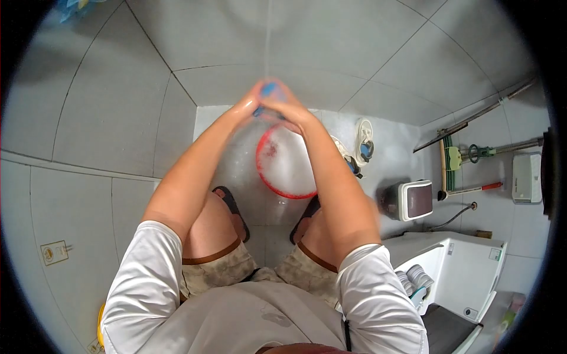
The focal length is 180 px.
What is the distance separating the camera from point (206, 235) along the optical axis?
0.366 metres

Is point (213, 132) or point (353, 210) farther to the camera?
point (213, 132)

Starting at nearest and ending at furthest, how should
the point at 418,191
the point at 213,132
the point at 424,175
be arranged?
1. the point at 213,132
2. the point at 418,191
3. the point at 424,175

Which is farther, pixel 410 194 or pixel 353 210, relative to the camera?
pixel 410 194

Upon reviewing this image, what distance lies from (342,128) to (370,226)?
755mm

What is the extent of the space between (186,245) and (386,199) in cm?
88.8

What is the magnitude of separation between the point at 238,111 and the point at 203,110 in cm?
64.5

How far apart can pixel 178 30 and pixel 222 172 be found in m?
0.663

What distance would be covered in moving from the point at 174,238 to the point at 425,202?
964mm

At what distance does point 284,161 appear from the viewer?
0.783 m

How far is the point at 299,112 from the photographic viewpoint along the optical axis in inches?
15.28

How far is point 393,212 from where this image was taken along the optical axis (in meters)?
0.738

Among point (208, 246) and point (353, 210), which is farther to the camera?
point (208, 246)

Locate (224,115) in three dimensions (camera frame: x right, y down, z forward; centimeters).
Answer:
(-11.2, -12.5, 36.9)

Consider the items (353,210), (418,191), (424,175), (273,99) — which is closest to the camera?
(353,210)

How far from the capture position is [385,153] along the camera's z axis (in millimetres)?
939

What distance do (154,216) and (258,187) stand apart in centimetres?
63.2

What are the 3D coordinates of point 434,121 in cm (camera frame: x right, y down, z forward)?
(100.1, -33.0, 79.6)

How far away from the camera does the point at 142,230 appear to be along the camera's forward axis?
0.734 ft

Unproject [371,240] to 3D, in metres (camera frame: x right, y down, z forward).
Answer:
(0.169, 0.120, 0.278)

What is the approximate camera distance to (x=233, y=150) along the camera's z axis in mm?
872

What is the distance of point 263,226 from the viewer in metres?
0.876

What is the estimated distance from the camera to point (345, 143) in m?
0.939
